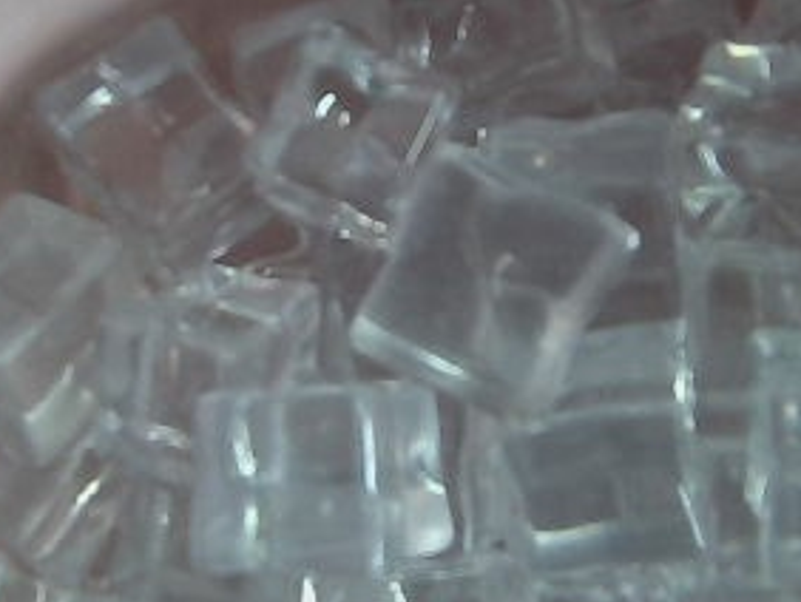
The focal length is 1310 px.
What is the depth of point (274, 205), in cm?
15.7
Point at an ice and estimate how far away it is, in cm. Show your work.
Position in the image: (501, 265)
Edge pixels: (446, 390), (537, 185)
Size in the image = √((537 − 446)² + (390 − 185)²) = 224 px
Real size ≈ 2.6 cm
Distance from the camera = focal length × real size ÷ size in the image = 1310 × 2.6 ÷ 224 = 15.2 cm
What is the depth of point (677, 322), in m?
0.151
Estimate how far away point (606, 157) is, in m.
0.152
